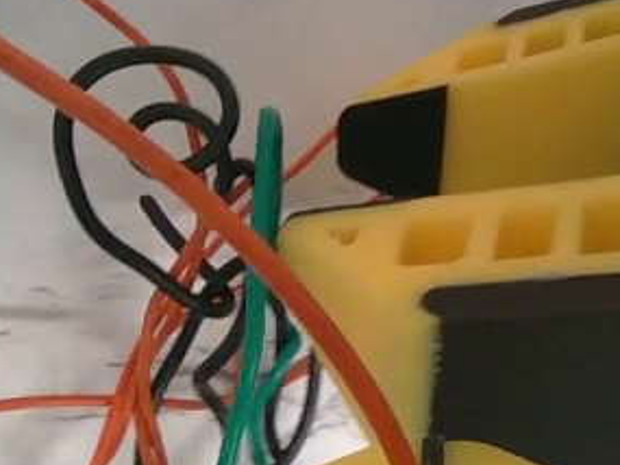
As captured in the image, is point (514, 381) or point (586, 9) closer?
point (514, 381)

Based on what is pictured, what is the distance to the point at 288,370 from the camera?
6.91 inches

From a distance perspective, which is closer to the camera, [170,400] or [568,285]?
[568,285]

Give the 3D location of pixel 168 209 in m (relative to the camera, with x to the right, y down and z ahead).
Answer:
(-0.026, -0.004, 0.167)

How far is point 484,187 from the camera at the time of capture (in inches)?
6.12

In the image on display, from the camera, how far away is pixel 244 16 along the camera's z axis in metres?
0.172

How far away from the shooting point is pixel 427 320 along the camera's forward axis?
97 millimetres

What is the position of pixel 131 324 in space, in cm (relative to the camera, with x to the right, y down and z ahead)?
(-3.3, 1.7, 16.6)

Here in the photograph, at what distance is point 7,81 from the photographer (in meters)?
0.155

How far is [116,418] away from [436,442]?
9.2 cm

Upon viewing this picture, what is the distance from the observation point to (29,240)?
0.158 metres

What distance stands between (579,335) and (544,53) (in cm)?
7.4

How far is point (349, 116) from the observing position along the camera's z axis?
6.10 inches

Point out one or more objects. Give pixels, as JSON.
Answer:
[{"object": "orange cable", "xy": [316, 329]}]

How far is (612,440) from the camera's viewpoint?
9.9cm

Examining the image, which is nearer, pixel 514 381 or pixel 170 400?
pixel 514 381

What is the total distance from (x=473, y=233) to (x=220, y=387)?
8.2cm

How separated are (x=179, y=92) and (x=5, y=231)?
40mm
